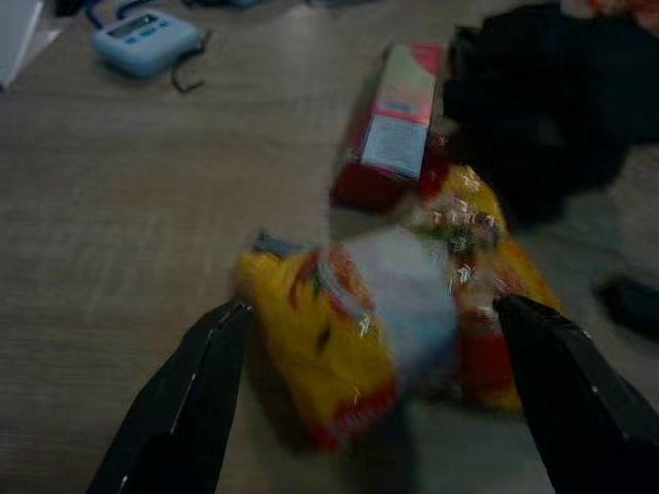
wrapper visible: True
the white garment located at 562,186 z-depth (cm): White garment not visible
